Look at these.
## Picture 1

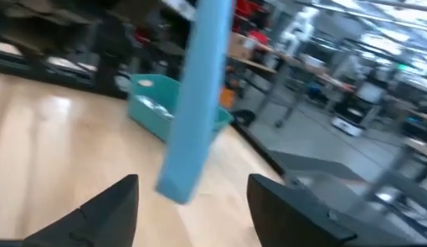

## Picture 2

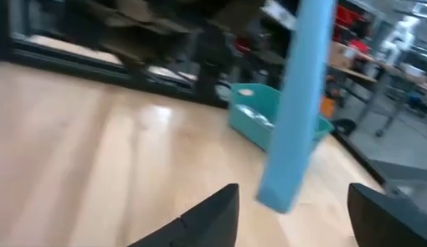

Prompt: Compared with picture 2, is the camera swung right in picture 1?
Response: yes

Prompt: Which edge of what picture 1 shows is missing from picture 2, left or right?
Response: right

